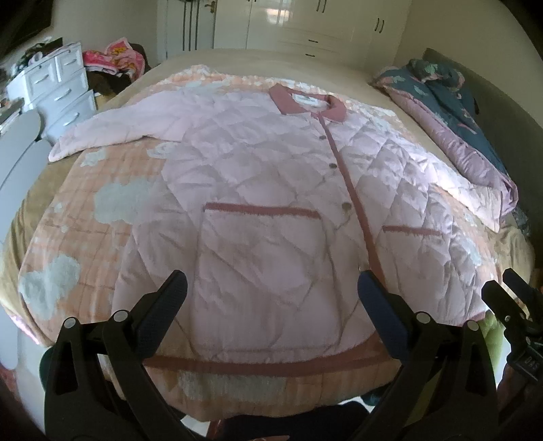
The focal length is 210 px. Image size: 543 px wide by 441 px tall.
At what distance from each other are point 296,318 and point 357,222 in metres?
0.160

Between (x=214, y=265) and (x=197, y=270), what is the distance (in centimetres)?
1.9

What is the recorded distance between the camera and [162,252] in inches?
7.80

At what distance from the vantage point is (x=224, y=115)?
1.334ft

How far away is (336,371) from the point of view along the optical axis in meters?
0.185

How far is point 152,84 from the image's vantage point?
59.7cm

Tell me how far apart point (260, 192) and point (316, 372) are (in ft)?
0.760

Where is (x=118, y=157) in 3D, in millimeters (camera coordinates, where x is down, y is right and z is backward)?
(-116, -302, -321)

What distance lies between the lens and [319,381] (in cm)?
17.8

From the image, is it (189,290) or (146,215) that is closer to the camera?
(189,290)

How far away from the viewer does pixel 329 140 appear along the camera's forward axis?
41.9cm

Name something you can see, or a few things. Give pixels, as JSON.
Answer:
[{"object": "dusty-rose hem band", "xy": [272, 368]}]

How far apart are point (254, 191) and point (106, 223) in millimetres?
230

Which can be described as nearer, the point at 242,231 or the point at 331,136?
the point at 242,231

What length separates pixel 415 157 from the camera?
425 mm

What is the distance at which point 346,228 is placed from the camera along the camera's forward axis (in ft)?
0.866

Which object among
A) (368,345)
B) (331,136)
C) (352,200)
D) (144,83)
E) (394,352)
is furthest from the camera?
(144,83)

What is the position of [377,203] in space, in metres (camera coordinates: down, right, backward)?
(-0.021, 0.173, -0.310)
